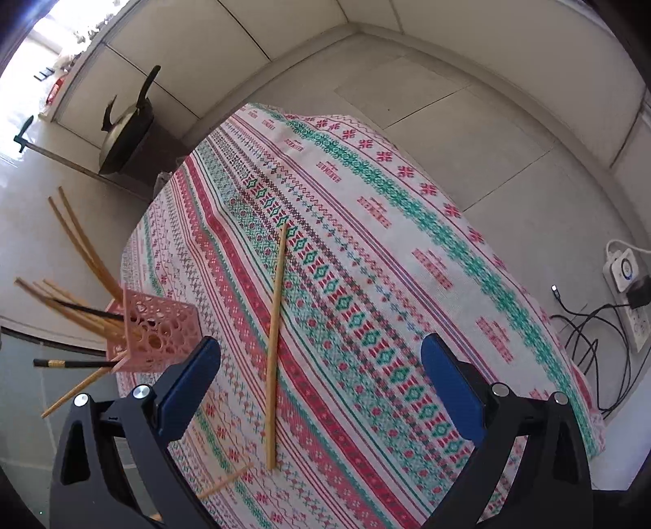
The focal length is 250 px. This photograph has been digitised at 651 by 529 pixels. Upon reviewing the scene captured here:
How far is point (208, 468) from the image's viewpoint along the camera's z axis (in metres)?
0.207

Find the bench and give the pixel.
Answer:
(407,228)

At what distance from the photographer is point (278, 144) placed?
0.918 ft

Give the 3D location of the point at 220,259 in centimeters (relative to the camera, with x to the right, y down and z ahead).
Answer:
(-11.7, -1.1, 27.5)

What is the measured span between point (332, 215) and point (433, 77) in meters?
0.686

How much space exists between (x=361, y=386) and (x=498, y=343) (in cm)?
10.5

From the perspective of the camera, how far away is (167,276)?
315mm

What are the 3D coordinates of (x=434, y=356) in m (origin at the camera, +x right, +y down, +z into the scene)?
(0.049, 0.038, 0.095)

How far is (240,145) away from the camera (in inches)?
12.55

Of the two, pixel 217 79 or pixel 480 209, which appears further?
pixel 217 79

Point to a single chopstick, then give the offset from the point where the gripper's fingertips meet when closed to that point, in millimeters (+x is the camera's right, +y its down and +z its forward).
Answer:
(274, 341), offset (-42, 27, 82)

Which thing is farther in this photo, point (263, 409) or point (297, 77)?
point (297, 77)

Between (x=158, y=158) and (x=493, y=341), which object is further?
(x=158, y=158)

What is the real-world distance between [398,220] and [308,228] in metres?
0.084

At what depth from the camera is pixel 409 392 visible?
0.155m

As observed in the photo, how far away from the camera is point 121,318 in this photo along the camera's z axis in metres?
0.173

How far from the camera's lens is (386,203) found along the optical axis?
0.204 metres

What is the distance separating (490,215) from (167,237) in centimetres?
56.9

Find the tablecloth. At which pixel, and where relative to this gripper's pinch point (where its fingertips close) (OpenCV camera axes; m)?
[366,264], offset (0.035, -0.040, 0.067)

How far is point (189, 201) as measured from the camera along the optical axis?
33.7cm
